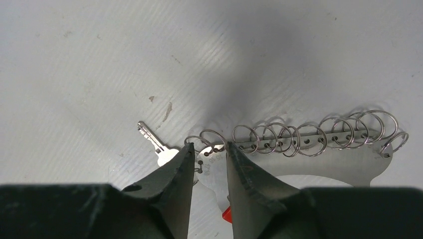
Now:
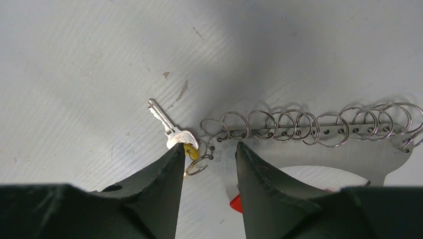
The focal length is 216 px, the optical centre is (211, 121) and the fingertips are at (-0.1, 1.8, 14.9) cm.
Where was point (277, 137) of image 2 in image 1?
[260, 149]
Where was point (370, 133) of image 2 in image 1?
[348, 140]
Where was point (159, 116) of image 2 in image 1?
[149, 137]
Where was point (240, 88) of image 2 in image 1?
[221, 106]
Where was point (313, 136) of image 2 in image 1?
[294, 146]
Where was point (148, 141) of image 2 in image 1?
[141, 160]
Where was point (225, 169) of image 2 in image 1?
[214, 182]
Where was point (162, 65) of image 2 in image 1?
[148, 90]
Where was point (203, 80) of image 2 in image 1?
[185, 102]
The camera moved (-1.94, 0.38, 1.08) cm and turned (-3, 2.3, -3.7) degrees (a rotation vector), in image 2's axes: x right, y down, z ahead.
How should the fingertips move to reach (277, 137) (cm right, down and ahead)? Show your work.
Same point in image 1: (260, 149)
Lens distortion: small
With the camera's turn undone = (260, 149) rotated by (3, -2.3, 3.7) degrees = (249, 140)
Disparity in x = 249 - 277 = -28 px
Pixels from centre = 249 - 211 = 38 px
Depth = (focal length × move right - pixels from centre × move ahead) / disparity = (216 × (-1.94) - 38 × 1.08) / (-28) = (-419.04 - 41.04) / (-28) = -460.08 / (-28) = 16.4 cm
Right of the camera = (x - centre x) × depth / focal length = (277 - 211) × 16.4 / 216 = 5.0 cm
Down from the camera = (y - centre y) × depth / focal length = (137 - 121) × 16.4 / 216 = 1.2 cm
Offset = (right, down, depth) - fingertips = (5.0, 1.2, 16.4) - (-0.1, 1.8, 14.9) = (5.1, -0.6, 1.5) cm
Would the fingertips close on that exact spot? no
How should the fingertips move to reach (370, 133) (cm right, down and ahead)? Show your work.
Same point in image 1: (348, 140)
Lens distortion: small
With the camera's turn undone = (348, 140) rotated by (3, -2.3, 3.7) degrees = (335, 137)
Disparity in x = 335 - 370 = -35 px
Pixels from centre = 335 - 211 = 124 px
Depth = (focal length × move right - pixels from centre × move ahead) / disparity = (216 × (-1.94) - 124 × 1.08) / (-35) = (-419.04 - 133.92) / (-35) = -552.96 / (-35) = 15.8 cm
Right of the camera = (x - centre x) × depth / focal length = (370 - 211) × 15.8 / 216 = 11.6 cm
Down from the camera = (y - centre y) × depth / focal length = (133 - 121) × 15.8 / 216 = 0.9 cm
Offset = (right, down, depth) - fingertips = (11.6, 0.9, 15.8) - (-0.1, 1.8, 14.9) = (11.7, -0.9, 0.9) cm
Would the fingertips close on that exact spot? no
